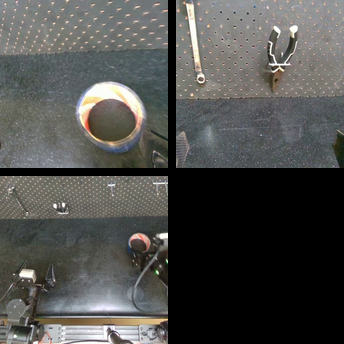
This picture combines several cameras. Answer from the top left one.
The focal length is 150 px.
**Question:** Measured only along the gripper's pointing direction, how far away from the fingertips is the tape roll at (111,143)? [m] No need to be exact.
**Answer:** 0.06 m

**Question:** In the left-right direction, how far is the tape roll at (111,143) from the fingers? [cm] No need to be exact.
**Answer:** 5 cm to the right

